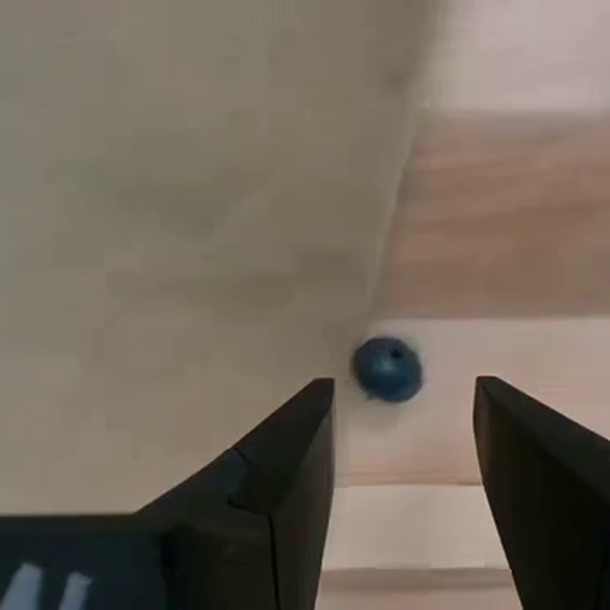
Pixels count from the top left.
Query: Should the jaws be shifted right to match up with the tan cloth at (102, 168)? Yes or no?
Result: no
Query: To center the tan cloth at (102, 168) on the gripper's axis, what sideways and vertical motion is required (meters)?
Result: 0.059 meters to the left, 0.044 meters up
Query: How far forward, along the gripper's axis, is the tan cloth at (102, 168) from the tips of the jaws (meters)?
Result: 0.010 meters
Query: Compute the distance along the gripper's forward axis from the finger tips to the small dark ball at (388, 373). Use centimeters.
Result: 1.3 centimeters
